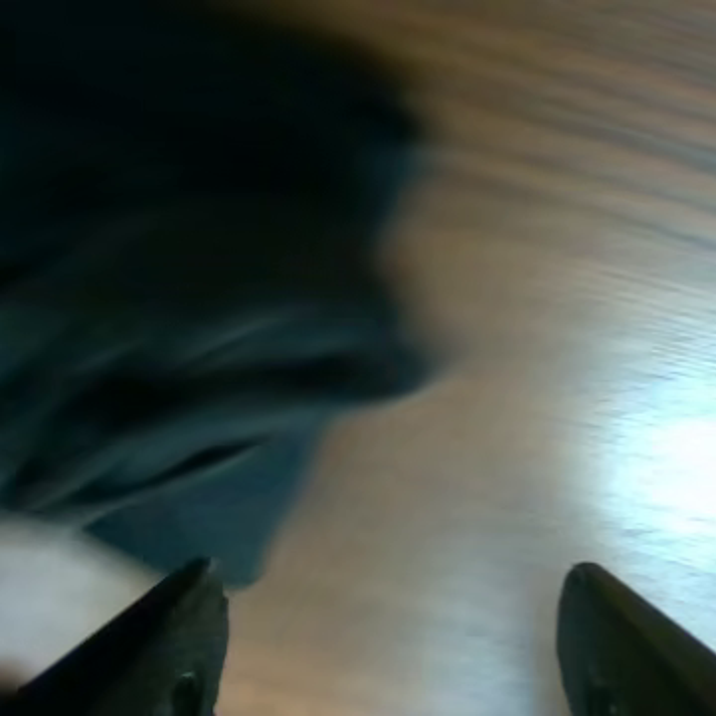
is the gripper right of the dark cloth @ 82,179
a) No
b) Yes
b

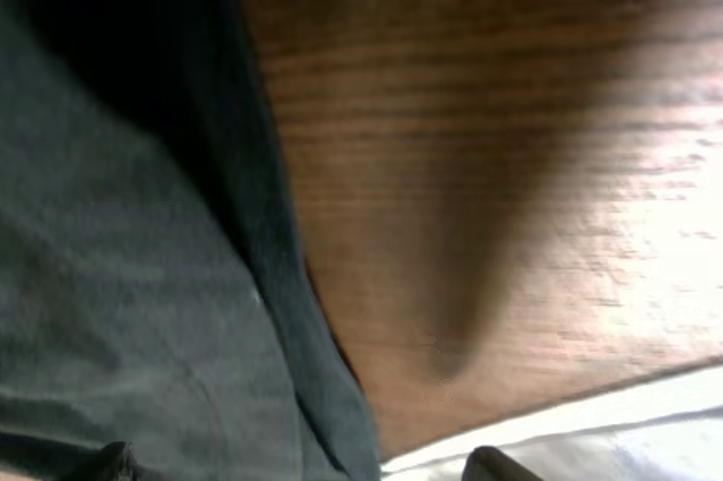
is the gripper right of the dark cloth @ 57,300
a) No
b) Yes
b

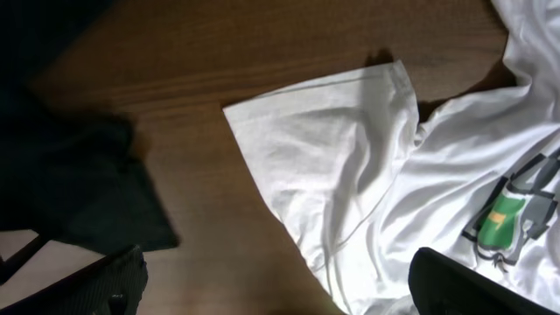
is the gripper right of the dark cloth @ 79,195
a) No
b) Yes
b

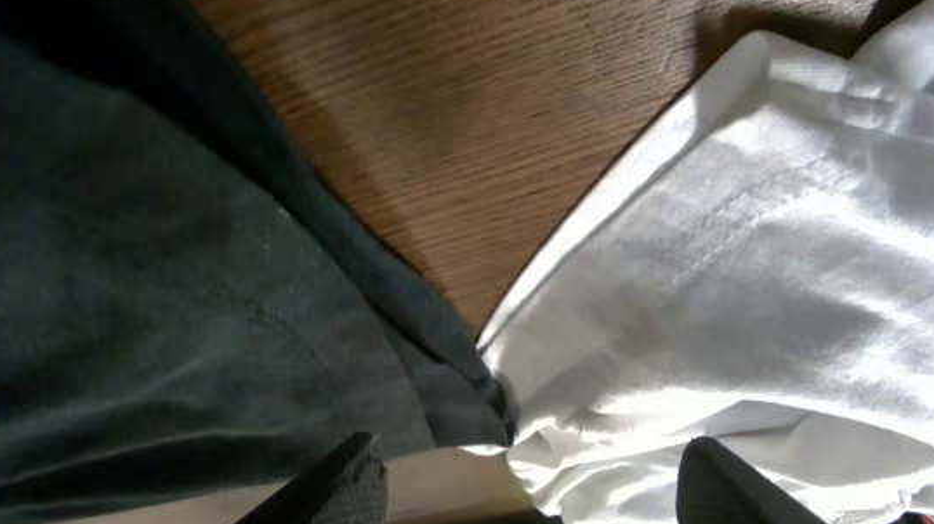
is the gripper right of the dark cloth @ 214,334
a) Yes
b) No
a

